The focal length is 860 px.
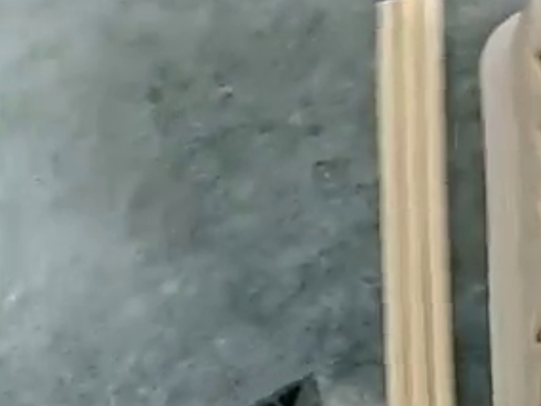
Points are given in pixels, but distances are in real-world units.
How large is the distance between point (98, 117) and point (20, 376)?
7.2 centimetres

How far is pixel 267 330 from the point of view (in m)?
0.223

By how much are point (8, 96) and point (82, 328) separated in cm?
6.6

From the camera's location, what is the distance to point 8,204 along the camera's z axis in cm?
24.1

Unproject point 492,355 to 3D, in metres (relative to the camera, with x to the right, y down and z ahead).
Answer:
(0.056, 0.038, 0.210)

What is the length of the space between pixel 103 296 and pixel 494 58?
0.390ft

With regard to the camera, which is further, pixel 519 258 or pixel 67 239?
pixel 67 239

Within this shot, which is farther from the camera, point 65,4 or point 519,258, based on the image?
point 65,4

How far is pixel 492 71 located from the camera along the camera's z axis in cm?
21.5

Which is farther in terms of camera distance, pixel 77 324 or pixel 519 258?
pixel 77 324

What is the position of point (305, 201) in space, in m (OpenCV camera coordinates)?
(0.009, -0.001, 0.225)

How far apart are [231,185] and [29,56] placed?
0.066 metres

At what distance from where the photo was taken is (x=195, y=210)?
0.757 feet

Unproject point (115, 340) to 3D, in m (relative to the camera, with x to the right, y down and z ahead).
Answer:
(-0.041, 0.036, 0.231)

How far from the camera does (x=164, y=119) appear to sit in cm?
23.5

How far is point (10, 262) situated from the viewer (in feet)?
0.783

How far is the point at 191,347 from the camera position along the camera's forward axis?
8.92 inches

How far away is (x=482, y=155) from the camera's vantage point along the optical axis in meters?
0.218

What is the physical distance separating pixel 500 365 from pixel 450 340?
0.014 meters

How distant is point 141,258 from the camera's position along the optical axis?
0.232 meters

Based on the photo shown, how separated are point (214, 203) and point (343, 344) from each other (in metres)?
0.050
